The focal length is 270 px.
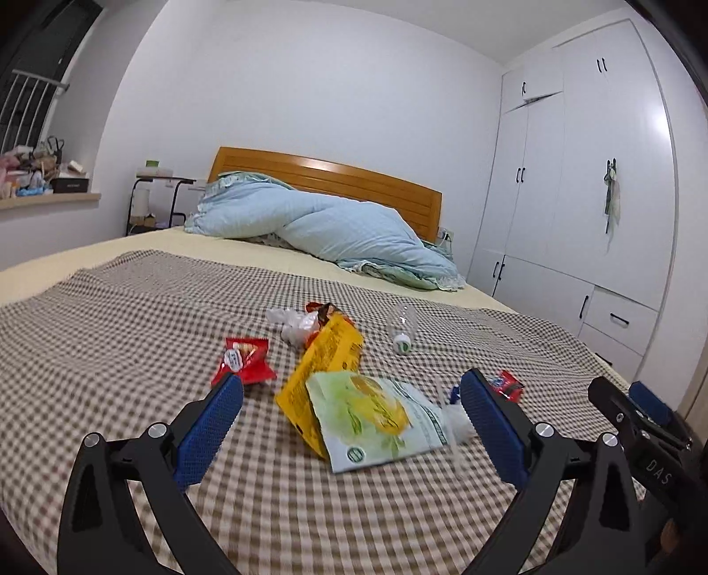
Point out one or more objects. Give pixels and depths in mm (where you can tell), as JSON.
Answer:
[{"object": "clear bottle", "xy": [402, 329]}, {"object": "wooden headboard", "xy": [327, 172], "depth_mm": 1749}, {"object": "checked blanket", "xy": [132, 309], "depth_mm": 323}, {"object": "yellow bag", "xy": [327, 354], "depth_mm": 304}, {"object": "blue quilt", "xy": [336, 230], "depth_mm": 1141}, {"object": "small red wrapper", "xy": [245, 358], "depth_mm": 281}]

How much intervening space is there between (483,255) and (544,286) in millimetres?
716

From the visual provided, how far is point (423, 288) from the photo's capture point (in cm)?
105.6

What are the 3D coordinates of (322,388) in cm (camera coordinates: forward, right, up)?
(24.4, -2.5, -8.5)

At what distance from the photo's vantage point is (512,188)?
1.649 metres

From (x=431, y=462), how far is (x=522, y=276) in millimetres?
1657

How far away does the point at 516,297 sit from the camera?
4.982 ft

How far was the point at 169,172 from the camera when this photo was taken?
1.435 metres

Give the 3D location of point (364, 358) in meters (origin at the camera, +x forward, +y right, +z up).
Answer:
(0.396, 0.021, -0.090)

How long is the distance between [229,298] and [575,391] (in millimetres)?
720

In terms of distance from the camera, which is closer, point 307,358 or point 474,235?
point 307,358

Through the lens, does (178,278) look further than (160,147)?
No

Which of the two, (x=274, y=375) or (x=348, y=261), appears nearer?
(x=274, y=375)

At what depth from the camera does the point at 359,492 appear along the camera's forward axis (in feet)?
0.556

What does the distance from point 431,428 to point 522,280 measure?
1.609 metres

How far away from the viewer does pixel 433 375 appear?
1.306 feet

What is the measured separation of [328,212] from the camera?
1207 mm

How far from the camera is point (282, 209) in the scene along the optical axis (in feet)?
4.160
